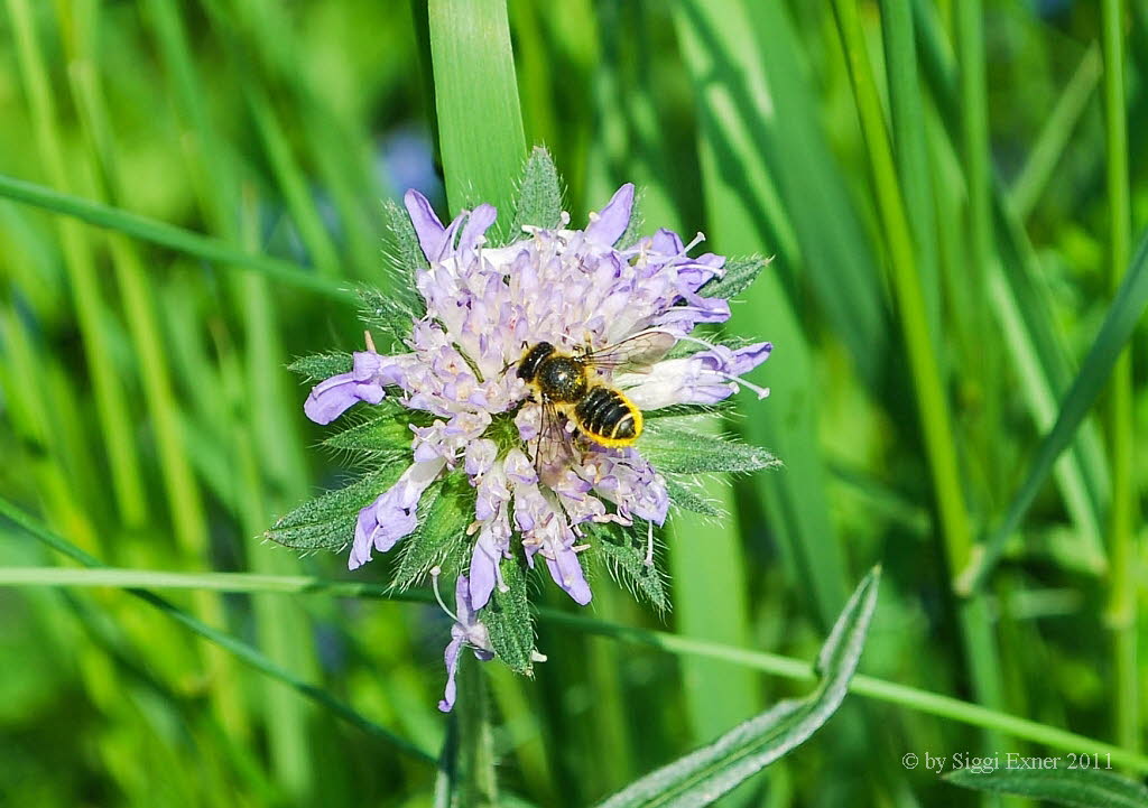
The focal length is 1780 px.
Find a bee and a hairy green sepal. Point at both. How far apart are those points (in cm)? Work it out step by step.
Bee: pixel (589, 389), depth ≈ 12.8 cm
Hairy green sepal: pixel (331, 514), depth ≈ 12.6 cm
Gap in the image plane ≈ 2.0 cm
Depth gap = 12.8 − 12.6 = 0.2 cm
Distance = √(gap in the image plane² + depth gap²) = √(2.0² + 0.2²) = 2.0 cm
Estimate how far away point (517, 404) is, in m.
0.13
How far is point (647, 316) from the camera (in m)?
0.13
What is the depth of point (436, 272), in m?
0.13
